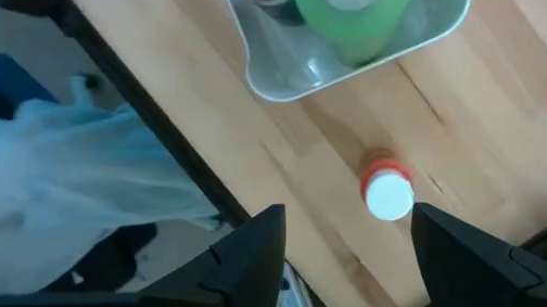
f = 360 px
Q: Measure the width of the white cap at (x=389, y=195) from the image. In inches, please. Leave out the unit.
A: 1.1
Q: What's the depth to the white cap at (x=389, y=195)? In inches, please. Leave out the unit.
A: 7.8
